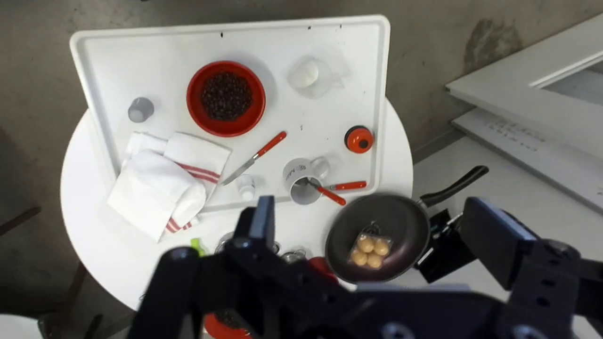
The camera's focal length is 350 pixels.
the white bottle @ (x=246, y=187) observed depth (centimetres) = 86.8
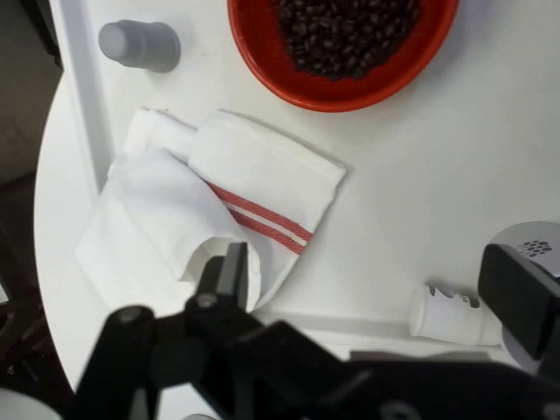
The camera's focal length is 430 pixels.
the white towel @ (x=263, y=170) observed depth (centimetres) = 40.4
